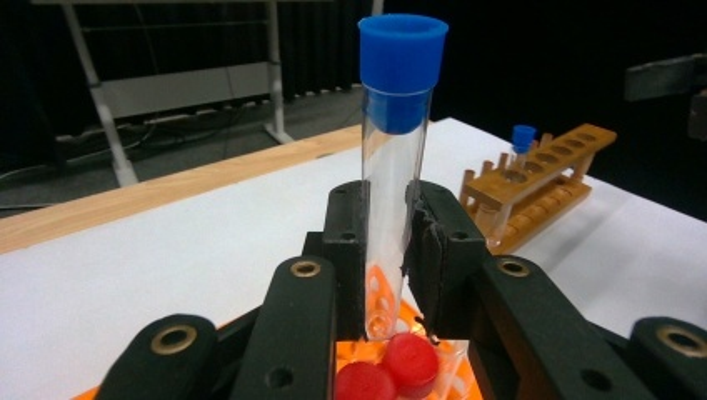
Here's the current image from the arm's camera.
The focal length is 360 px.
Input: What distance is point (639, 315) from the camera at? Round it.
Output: About 0.30 meters.
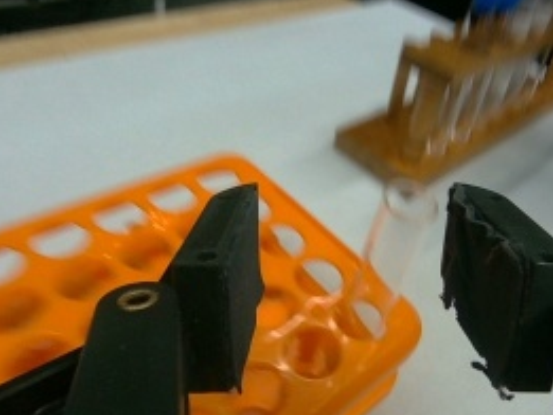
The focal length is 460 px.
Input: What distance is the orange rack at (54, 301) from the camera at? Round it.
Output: About 0.15 meters.
